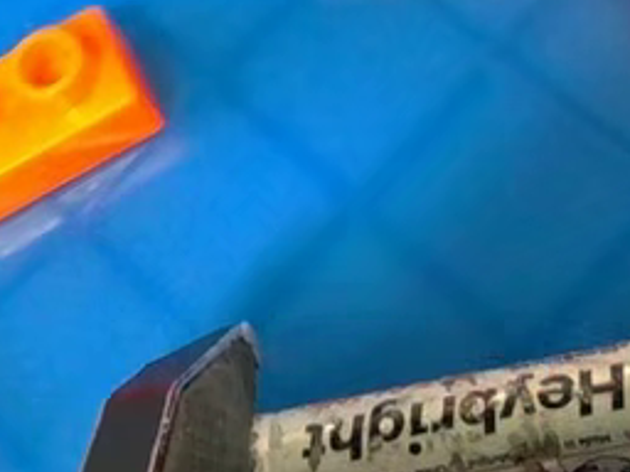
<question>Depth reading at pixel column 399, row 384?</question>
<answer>4.4in.</answer>
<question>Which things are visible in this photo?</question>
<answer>The photo shows part of an orange block, a pale cylindrical object with dark lettering, and a dark angular piece, all against a blue surface with a grid of darker lines.</answer>
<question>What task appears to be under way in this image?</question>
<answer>The task is not clear from this single image, though it may involve handling objects on a surface.</answer>
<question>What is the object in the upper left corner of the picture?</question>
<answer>An orange block with a round hollow</answer>
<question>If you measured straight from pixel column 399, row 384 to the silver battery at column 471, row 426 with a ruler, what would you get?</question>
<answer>0.7in.</answer>
